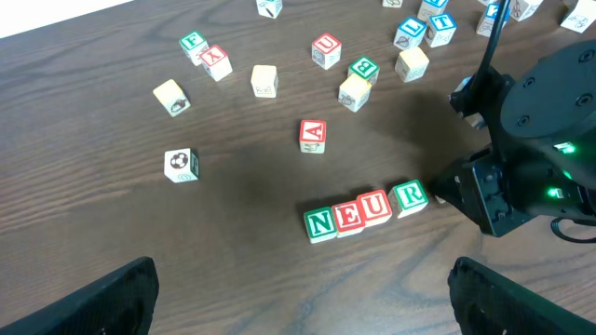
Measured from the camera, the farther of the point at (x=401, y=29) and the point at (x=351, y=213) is the point at (x=401, y=29).
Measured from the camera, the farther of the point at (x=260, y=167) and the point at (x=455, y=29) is the point at (x=455, y=29).
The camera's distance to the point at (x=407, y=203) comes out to three hundred twenty millimetres.
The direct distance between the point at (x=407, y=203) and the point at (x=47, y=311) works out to three hundred five millimetres.
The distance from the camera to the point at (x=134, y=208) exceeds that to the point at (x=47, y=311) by two hundred ninety-six millimetres.
